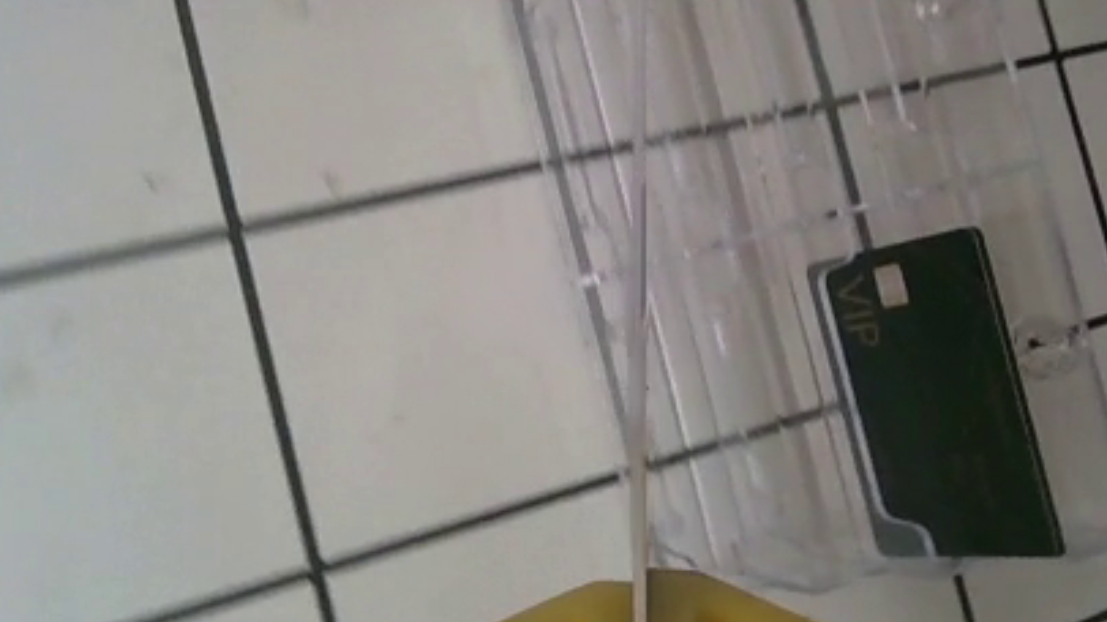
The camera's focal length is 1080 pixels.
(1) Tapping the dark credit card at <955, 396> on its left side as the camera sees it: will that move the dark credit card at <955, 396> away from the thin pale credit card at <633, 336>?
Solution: yes
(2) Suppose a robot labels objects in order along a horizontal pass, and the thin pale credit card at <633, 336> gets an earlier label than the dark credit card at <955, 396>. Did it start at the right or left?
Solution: left
